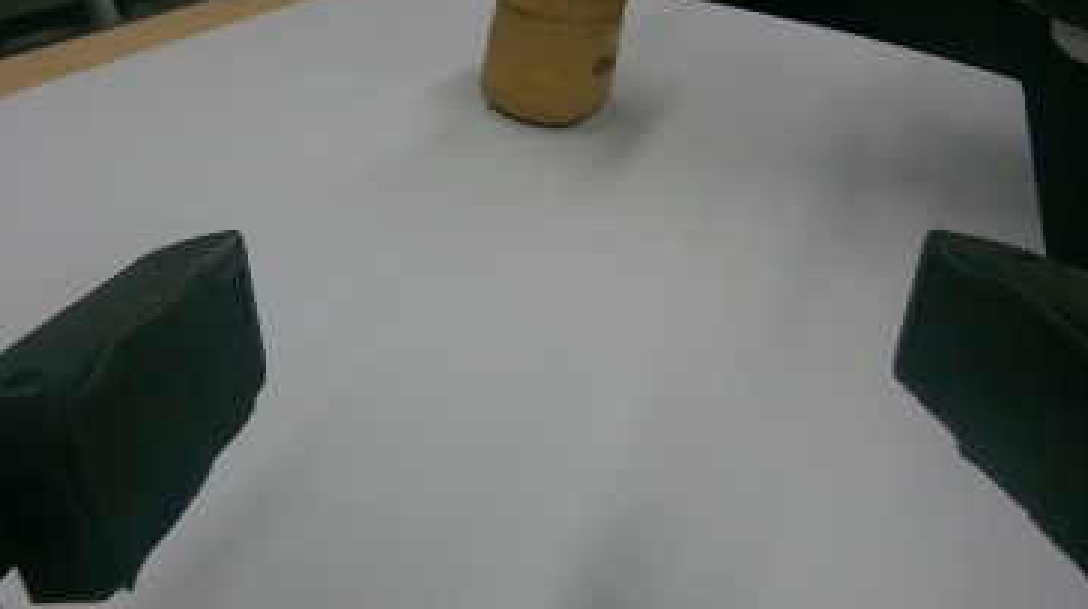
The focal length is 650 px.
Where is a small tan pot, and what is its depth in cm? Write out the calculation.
Location: (557, 25)
Endpoints: (490, 25), (617, 46)
Size in pixels = √((617 − 490)² + (46 − 25)²) = 129 px
Real size ≈ 7.0 cm
Depth = focal length × real size / size in pixels = 650 × 7.0 / 129 = 35.3 cm
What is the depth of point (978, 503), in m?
0.200
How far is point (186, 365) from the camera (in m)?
0.068
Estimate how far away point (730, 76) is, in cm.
45.6
